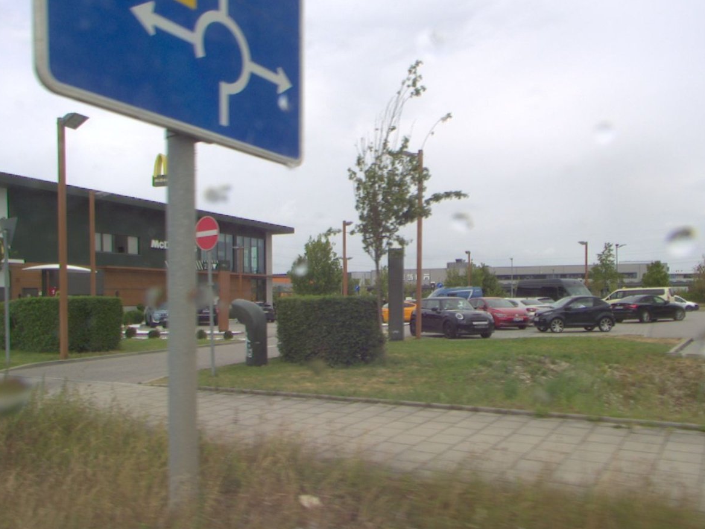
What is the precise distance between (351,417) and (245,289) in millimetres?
55786

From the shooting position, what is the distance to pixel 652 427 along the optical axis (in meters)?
6.17

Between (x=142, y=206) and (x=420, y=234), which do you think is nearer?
(x=420, y=234)

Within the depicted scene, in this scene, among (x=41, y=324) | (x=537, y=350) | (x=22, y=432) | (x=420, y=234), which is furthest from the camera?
(x=420, y=234)

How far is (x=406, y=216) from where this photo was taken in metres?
12.0

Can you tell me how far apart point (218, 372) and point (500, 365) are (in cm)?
540

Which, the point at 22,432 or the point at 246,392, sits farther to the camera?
the point at 246,392

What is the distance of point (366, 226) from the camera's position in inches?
493

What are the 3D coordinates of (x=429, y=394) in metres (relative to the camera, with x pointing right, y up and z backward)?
(1.12, -1.81, -8.46)

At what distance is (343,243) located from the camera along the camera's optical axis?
34.6m

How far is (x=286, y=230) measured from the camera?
6579cm

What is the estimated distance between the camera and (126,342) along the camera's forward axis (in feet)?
65.5

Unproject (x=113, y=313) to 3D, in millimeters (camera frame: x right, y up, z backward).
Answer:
(-6895, -1371, -17133)

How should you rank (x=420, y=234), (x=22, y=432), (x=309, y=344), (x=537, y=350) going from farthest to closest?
(x=420, y=234) > (x=537, y=350) > (x=309, y=344) > (x=22, y=432)

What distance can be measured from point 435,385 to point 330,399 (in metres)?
2.06

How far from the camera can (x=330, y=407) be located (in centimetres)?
780

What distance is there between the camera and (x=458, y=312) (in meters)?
20.3

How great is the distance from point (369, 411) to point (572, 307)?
57.8 ft

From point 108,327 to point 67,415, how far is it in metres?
11.2

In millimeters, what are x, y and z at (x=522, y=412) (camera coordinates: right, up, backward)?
(2056, -1713, -6995)

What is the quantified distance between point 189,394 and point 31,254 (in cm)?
4216

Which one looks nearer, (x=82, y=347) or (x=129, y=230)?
(x=82, y=347)

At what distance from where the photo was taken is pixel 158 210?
49.7 metres
